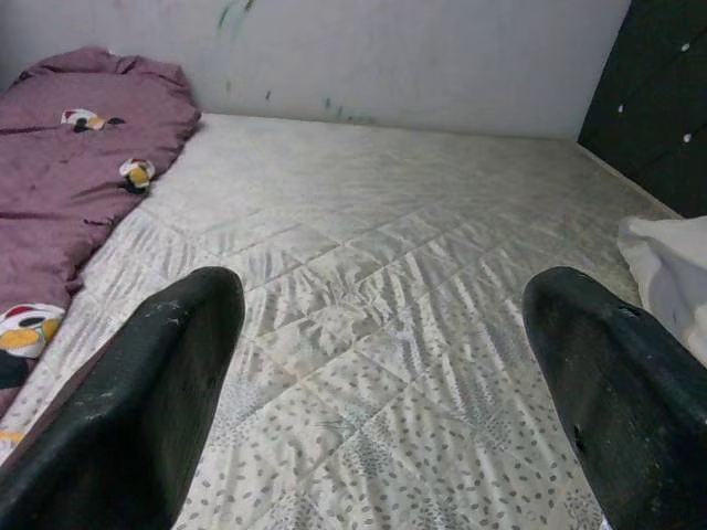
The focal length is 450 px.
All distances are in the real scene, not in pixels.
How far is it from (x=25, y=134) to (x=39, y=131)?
2.5 cm

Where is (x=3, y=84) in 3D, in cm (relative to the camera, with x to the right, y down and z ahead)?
(-98.0, -50.3, 124.0)

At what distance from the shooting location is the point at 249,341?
586mm

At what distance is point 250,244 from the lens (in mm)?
770

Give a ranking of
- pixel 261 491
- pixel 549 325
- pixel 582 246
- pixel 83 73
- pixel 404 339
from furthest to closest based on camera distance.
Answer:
pixel 83 73 > pixel 582 246 > pixel 404 339 > pixel 261 491 > pixel 549 325

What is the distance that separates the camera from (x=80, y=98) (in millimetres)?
1074

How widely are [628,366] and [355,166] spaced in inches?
41.89

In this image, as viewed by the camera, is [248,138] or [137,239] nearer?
[137,239]

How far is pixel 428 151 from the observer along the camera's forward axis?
123.5cm

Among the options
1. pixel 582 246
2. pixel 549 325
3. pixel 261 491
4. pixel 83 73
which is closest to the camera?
pixel 549 325

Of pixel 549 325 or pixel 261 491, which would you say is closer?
pixel 549 325

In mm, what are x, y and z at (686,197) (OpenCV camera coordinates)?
(771, -161, 1048)

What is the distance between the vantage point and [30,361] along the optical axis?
1.684ft

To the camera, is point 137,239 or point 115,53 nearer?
point 137,239

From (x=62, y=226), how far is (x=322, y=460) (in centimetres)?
55.8

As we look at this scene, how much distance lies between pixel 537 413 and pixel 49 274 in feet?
2.178

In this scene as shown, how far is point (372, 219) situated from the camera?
89.0 cm

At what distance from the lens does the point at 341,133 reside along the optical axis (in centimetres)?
128.3

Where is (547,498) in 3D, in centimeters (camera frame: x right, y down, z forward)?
(19.1, 23.5, 45.1)

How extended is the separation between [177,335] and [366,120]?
1.389 m

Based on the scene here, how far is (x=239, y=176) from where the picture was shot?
3.226ft

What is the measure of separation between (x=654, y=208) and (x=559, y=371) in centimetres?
122.6

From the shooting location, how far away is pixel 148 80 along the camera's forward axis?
3.829 ft
